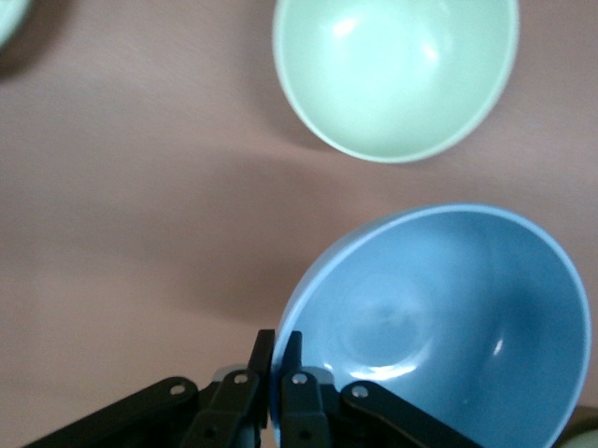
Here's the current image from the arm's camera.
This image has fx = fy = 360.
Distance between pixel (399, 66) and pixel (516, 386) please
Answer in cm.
20.4 cm.

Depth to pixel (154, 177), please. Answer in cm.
27.5 cm.

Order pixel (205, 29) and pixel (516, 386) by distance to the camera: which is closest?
Pixel (516, 386).

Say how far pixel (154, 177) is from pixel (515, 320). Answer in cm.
25.3 cm.

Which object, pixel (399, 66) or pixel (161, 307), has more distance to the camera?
Pixel (161, 307).

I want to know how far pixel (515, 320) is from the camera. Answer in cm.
17.8 cm.

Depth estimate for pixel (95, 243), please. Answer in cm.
28.9 cm.

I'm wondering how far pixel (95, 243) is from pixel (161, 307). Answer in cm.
7.4 cm.

